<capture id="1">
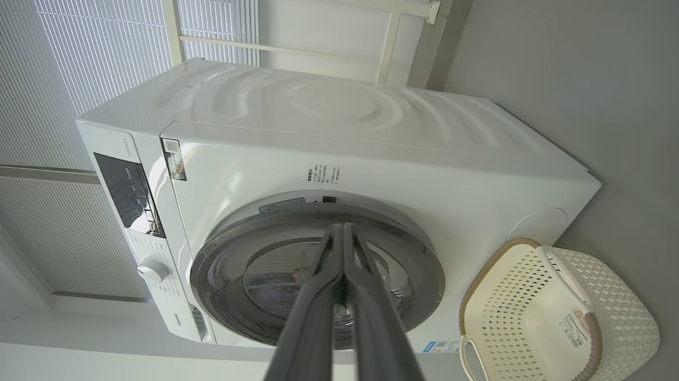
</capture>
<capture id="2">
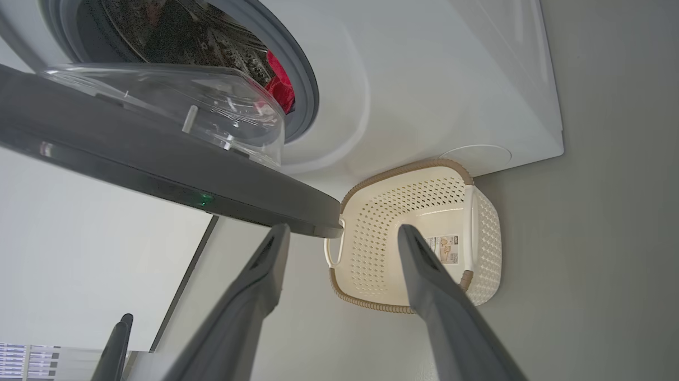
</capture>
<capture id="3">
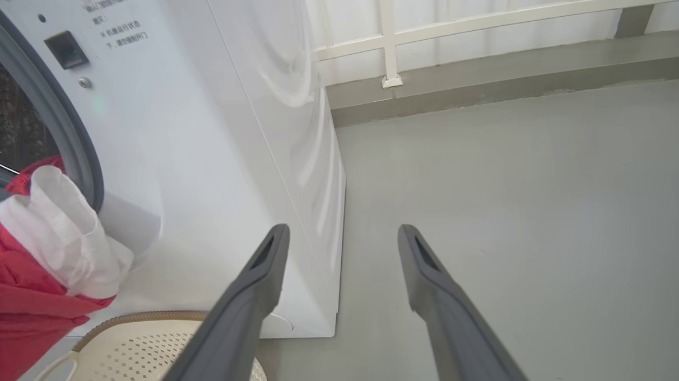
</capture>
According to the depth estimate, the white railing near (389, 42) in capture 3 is 925 mm from the camera.
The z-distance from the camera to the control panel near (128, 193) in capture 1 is 450 mm.
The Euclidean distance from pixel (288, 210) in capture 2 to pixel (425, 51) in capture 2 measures 198 mm.
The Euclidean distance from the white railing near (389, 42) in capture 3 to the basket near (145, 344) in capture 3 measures 1024 mm.
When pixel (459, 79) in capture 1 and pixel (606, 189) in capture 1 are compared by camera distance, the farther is pixel (459, 79) in capture 1.
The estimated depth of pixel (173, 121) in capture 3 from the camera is 195 mm.
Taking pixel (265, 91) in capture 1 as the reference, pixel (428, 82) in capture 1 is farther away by 503 mm.
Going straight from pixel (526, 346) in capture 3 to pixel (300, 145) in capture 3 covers 432 mm.
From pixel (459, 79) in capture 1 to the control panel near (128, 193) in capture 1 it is 1012 mm.
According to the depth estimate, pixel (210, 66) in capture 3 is 186 mm from the camera.
